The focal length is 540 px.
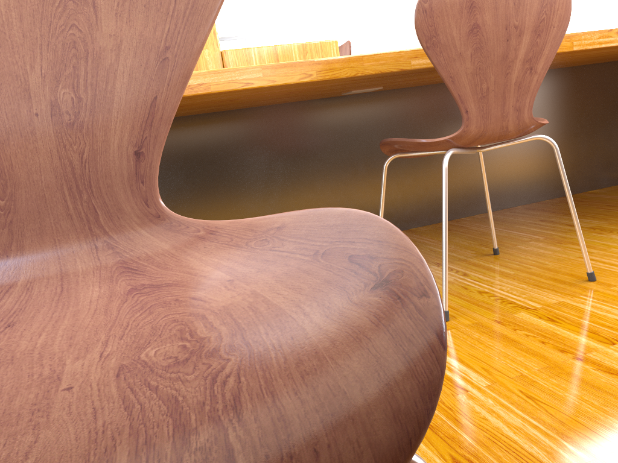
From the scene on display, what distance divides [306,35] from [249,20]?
740mm

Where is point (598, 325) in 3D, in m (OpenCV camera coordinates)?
(0.56, 0.18, 1.04)

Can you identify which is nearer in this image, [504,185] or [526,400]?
[526,400]

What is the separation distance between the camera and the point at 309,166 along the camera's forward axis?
201cm

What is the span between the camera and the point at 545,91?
2285mm

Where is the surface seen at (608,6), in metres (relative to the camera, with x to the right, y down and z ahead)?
(2.21, -1.66, 3.94)

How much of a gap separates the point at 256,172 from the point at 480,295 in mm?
958

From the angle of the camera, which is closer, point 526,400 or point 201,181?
point 526,400

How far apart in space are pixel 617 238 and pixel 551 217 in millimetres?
398

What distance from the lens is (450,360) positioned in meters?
0.99

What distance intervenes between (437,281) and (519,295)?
0.79 feet

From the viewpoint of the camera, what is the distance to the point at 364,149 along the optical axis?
2.06 metres

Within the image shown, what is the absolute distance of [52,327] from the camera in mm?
294

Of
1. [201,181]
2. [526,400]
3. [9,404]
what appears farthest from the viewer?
[201,181]

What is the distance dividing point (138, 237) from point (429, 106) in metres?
1.90

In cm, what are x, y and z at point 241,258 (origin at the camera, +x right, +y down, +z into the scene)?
(-4, 2, 35)

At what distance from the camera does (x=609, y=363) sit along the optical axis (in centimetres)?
90

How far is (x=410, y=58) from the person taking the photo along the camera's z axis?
129 cm

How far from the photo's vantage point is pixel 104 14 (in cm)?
40

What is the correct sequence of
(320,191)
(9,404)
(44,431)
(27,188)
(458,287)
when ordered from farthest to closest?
(320,191), (458,287), (27,188), (9,404), (44,431)

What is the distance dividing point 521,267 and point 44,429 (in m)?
1.46

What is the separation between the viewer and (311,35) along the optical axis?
674 cm

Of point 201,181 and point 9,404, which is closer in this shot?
point 9,404
